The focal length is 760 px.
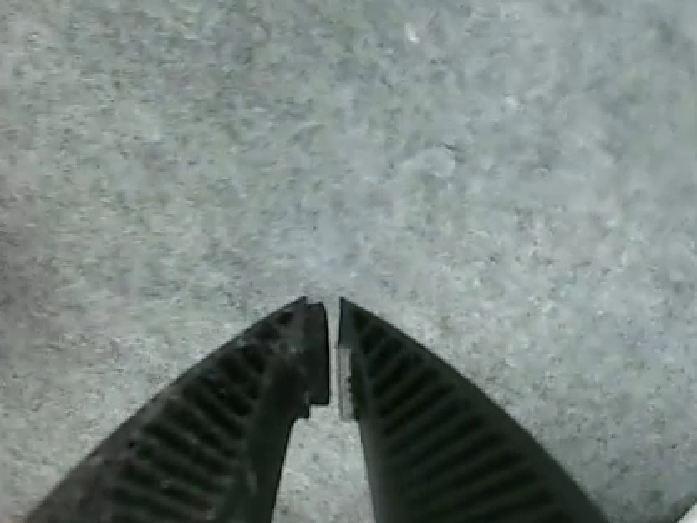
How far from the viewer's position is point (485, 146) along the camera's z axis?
0.230 meters

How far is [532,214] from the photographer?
239mm

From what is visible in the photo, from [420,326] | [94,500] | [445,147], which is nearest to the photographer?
[94,500]

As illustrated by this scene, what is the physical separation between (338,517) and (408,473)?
8.20 inches

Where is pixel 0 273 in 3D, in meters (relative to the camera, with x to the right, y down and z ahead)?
(-0.116, 0.004, 0.254)

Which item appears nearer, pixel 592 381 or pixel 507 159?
pixel 507 159

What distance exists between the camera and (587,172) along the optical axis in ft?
0.766

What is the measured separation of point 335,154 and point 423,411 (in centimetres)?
13.8

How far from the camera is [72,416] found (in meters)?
0.277

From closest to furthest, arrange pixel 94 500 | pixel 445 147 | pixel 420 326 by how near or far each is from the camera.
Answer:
pixel 94 500 < pixel 445 147 < pixel 420 326

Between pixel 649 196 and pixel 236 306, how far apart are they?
13.8 centimetres

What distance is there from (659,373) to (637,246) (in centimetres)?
5.0

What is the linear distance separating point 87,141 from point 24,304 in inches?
2.55

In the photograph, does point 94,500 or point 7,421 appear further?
point 7,421

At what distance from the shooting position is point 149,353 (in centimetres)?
26.6

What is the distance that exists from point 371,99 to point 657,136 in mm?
86

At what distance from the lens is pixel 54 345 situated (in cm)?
26.5

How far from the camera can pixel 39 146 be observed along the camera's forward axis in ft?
0.773

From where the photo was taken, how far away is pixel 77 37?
0.222m

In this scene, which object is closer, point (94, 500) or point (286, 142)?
point (94, 500)

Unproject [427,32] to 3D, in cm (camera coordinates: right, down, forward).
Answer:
(2.3, -6.6, 21.8)

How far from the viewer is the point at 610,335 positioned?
0.843 ft

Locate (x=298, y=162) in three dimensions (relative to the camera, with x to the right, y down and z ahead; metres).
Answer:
(-0.016, -0.031, 0.235)
